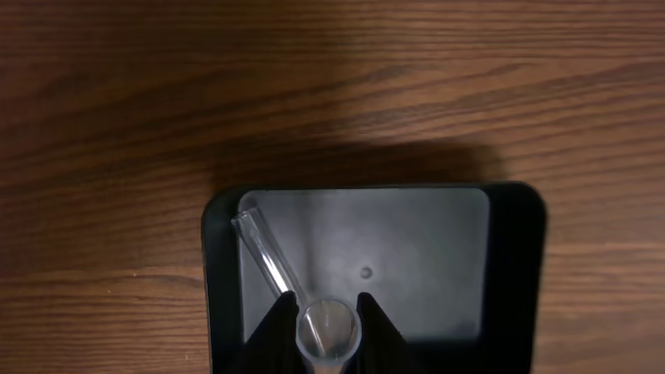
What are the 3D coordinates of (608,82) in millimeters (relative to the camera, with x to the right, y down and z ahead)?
(192, -72, 227)

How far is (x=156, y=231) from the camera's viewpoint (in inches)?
8.35

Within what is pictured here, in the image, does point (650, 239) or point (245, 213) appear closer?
point (245, 213)

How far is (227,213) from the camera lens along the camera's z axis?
19.7 centimetres

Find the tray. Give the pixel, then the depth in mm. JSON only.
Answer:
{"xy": [333, 234], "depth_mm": 221}

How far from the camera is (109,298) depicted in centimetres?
21.5

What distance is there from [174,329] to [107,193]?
9.8 centimetres

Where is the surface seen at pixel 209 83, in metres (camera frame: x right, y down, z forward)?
(-0.070, -0.063, 0.203)

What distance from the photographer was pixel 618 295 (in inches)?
9.77

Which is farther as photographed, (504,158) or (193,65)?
(504,158)

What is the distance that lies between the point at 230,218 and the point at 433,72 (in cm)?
15.7

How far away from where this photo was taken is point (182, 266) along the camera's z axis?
0.710 ft

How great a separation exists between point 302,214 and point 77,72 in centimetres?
15.7

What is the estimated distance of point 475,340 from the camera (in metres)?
0.23

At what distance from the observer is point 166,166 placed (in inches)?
8.15

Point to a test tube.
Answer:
[327,335]

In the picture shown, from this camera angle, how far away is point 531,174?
0.753 feet

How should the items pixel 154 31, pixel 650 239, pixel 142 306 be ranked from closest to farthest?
pixel 154 31, pixel 142 306, pixel 650 239

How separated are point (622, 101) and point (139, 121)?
0.32m
